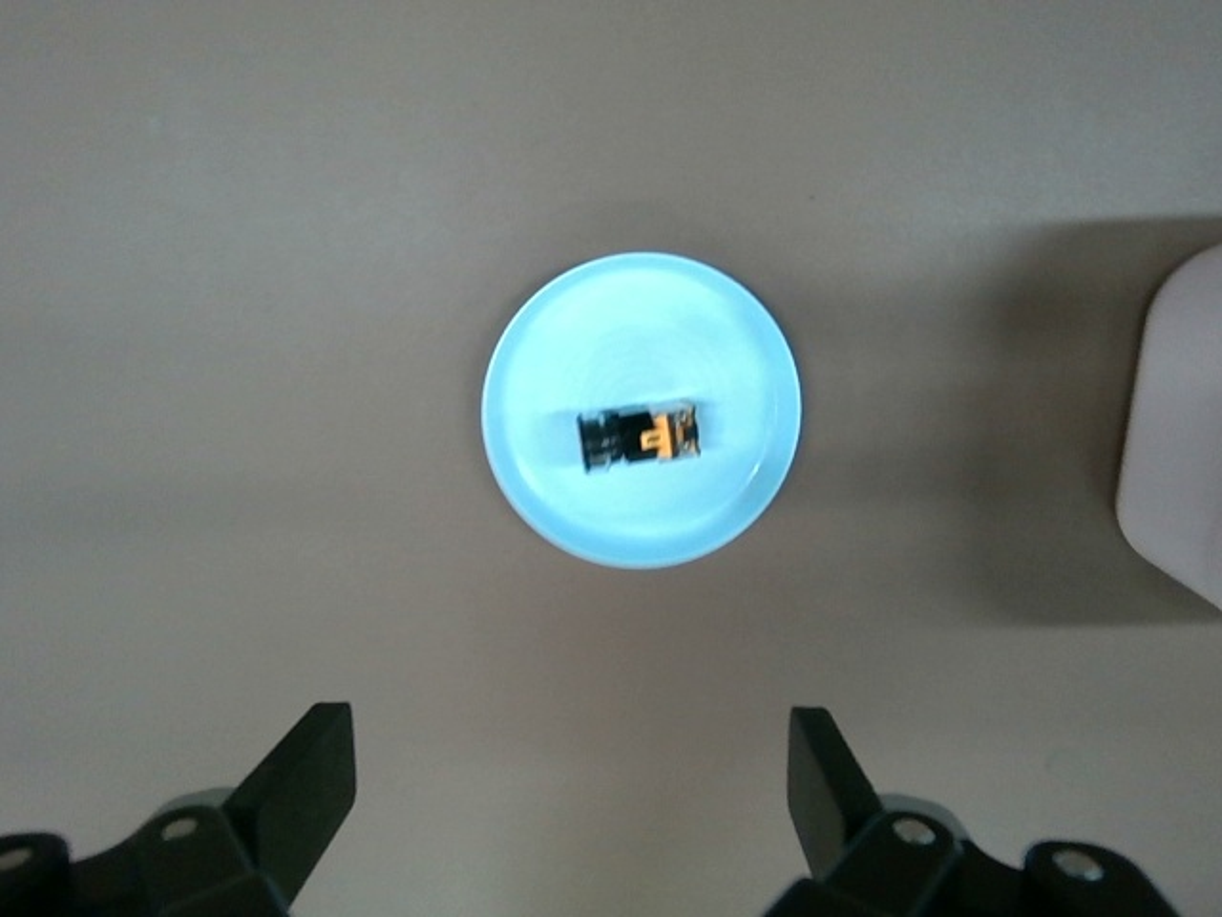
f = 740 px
Q: How wide does the light blue plate measure?
A: 18.6 cm
B: 8.8 cm
A: A: 18.6 cm
Q: Give the depth of the light blue plate relative to the camera.
A: 27.0 cm
B: 69.3 cm
C: 43.2 cm
D: 16.8 cm
A: C: 43.2 cm
